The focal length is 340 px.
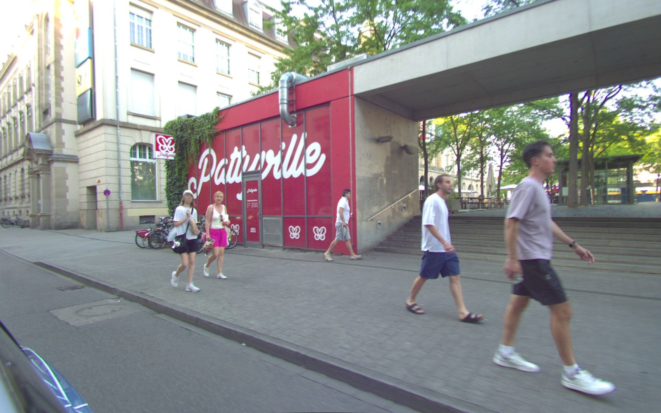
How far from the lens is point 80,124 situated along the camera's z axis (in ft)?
82.0

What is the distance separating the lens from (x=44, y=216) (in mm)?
25534

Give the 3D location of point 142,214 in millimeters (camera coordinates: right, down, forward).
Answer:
(-13032, 613, 24396)

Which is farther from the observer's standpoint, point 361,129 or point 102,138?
point 102,138

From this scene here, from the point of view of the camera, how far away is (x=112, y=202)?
2297cm

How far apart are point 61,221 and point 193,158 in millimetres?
18040

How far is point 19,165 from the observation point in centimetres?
3577

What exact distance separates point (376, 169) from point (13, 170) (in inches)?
1807

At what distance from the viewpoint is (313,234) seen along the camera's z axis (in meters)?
10.2

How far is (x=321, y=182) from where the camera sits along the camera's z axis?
9962 mm

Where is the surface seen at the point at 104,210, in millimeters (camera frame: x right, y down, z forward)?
(-14781, 327, 22937)

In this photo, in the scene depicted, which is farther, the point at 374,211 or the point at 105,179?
the point at 105,179

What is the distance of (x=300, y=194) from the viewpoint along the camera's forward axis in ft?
34.4

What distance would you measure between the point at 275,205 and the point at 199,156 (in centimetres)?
499

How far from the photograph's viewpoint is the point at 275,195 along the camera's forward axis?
11.2m

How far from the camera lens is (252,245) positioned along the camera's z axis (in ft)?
39.2

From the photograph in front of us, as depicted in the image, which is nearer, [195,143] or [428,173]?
[428,173]

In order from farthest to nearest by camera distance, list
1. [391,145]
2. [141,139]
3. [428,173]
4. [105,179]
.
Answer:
[141,139]
[105,179]
[391,145]
[428,173]

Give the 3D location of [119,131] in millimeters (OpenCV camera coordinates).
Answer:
(-14016, -4870, 23433)

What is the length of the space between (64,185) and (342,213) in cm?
2624

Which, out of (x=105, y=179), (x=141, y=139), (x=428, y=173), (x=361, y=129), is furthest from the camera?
(x=141, y=139)

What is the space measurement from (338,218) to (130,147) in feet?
70.4

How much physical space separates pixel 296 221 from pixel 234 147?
3.98 m
